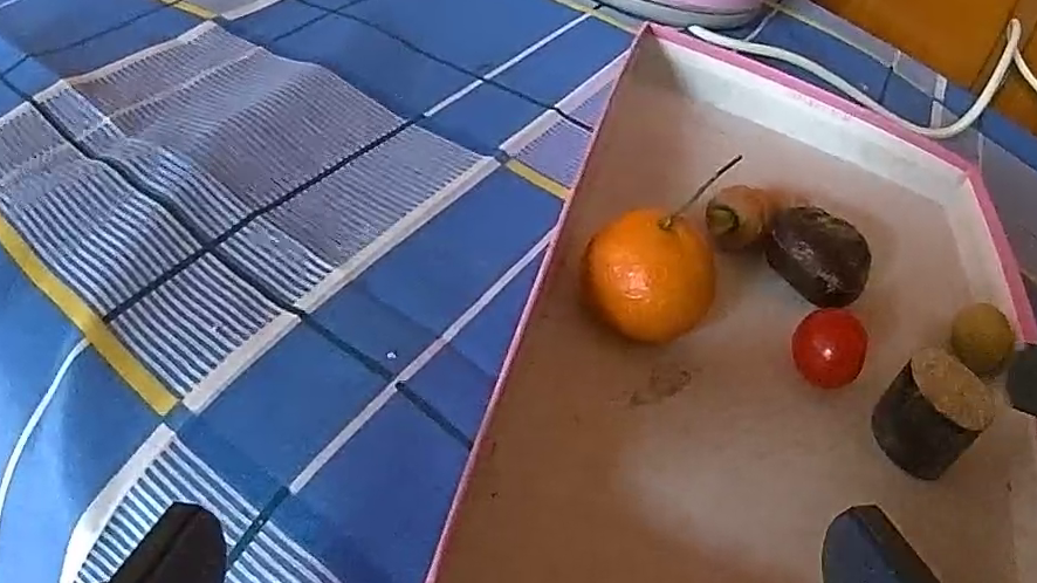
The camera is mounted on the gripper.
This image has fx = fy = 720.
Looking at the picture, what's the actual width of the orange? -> 3.7 cm.
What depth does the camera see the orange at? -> 19.5 cm.
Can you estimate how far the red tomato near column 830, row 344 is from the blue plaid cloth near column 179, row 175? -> 21.8 cm.
